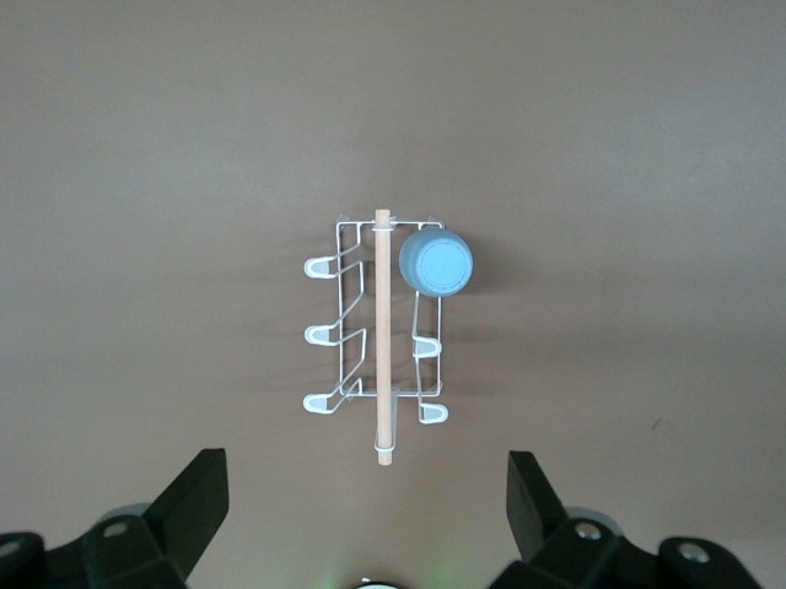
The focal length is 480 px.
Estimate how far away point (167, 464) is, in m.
0.673
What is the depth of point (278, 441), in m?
0.662
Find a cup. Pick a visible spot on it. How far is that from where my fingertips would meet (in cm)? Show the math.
Where the fingertips would meet: at (367, 479), depth ≈ 16.4 cm
Cup: at (434, 263), depth ≈ 44.8 cm
Forward = object depth - fingertip depth = 44.8 - 16.4 = 28.4 cm
Right of the fingertips ≈ 4.5 cm
Down from the fingertips ≈ -9.7 cm
Distance = sqrt(forward^2 + right^2 + down^2) = sqrt(28.4^2 + 4.5^2 + (-9.7)^2) = 30.3 cm
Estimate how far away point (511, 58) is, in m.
0.563
